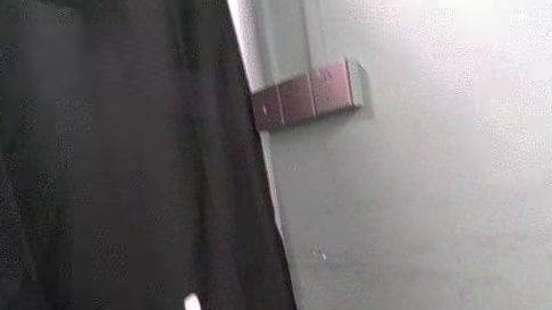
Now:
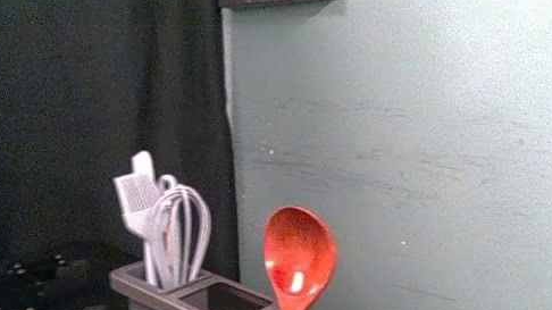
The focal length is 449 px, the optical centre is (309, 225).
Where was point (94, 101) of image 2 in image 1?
[153, 236]
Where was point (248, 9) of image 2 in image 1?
[283, 129]
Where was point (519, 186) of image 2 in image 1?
out of view
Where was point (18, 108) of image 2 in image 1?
[87, 254]
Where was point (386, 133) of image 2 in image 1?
[434, 222]
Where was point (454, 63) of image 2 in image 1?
[490, 144]
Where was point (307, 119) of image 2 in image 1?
[353, 220]
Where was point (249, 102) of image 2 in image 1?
[295, 211]
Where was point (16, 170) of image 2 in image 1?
out of view
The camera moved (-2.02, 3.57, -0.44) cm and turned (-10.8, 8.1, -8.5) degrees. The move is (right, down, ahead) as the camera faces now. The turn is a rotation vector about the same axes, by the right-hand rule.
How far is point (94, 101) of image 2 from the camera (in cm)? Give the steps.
In image 1: (153, 236)
Lens distortion: small
Corrected for the turn = (153, 236) rotated by (10.8, -8.1, 8.5) degrees = (81, 119)
Shift in y = 119 - 101 = 18 px
Pixels from centre = 119 - 225 = -106 px
Depth = (focal length * move down - pixels from centre * move ahead) / shift = (449 * 3.57 - (-106) * (-0.44)) / 18 = (1602.93 - 46.64) / 18 = 1556.29 / 18 = 86.5 cm
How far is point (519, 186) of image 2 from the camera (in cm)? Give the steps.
In image 1: out of view, so can't triangulate
Depth by eye ~ 72.6 cm
